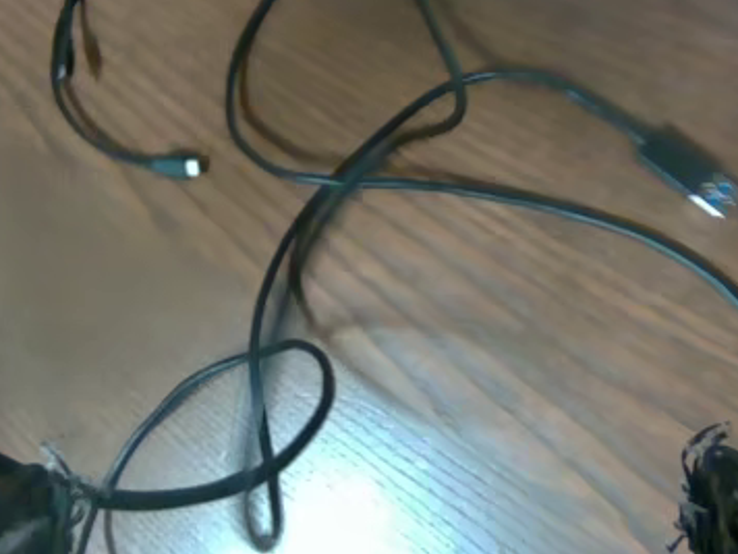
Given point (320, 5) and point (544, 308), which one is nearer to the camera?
point (544, 308)

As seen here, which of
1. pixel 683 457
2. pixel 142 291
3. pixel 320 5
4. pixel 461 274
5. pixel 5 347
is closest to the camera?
pixel 683 457

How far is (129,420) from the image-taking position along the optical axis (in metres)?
0.341

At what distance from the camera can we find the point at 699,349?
0.252m

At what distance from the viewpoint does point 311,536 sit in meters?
0.299

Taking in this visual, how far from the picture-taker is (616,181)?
10.56 inches

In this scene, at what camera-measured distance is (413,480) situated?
285mm

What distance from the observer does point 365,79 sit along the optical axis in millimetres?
312

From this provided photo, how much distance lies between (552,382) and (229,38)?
23.1 centimetres

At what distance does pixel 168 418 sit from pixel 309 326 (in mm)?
89

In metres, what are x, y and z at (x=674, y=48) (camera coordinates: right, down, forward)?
(0.120, -0.090, 0.265)

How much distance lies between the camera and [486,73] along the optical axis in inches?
11.47

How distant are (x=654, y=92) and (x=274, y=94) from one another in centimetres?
17.1

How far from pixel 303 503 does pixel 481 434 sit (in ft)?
0.289

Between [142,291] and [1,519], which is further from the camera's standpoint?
[142,291]

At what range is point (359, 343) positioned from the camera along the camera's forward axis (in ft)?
0.985

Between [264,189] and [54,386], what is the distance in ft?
0.529

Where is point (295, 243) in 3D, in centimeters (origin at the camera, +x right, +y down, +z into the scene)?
(-3.5, -1.6, 31.7)

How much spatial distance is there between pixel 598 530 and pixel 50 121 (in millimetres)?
351

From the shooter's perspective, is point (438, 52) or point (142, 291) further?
point (142, 291)

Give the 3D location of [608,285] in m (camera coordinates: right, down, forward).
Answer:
(0.094, 0.003, 0.266)

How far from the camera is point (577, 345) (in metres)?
0.268

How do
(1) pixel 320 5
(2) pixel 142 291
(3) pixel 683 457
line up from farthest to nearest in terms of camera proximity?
(2) pixel 142 291 > (1) pixel 320 5 > (3) pixel 683 457
